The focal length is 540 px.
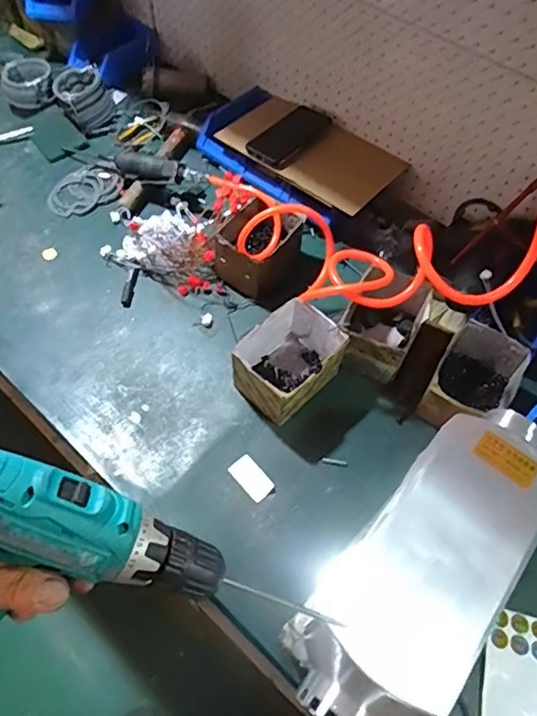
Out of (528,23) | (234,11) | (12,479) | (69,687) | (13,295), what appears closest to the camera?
(12,479)

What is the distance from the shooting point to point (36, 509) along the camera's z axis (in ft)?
1.042

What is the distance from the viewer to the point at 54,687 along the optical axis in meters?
1.264

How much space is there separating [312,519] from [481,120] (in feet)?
2.164

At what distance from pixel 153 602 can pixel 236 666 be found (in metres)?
0.260

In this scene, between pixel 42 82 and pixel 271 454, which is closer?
pixel 271 454

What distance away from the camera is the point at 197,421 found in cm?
81.7

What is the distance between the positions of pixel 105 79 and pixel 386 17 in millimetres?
672

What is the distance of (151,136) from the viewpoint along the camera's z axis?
3.744 feet

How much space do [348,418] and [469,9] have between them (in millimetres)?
605

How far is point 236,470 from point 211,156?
0.674m

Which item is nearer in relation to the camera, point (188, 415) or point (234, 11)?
point (188, 415)

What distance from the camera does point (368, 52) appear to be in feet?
2.985

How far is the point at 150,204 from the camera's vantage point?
1.037 metres

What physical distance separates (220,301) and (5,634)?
3.306ft

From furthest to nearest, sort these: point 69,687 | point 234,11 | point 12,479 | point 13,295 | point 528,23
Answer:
1. point 69,687
2. point 234,11
3. point 13,295
4. point 528,23
5. point 12,479

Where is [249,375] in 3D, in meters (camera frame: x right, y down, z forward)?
(-0.026, 0.024, 0.758)

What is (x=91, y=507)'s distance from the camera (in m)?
0.333

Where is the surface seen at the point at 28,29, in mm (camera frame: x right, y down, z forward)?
(-562, -768, 1272)

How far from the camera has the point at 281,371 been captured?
2.822 ft

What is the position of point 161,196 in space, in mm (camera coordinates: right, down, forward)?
(-206, -313, 1052)

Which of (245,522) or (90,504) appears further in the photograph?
(245,522)

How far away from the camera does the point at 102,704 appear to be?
4.071 ft
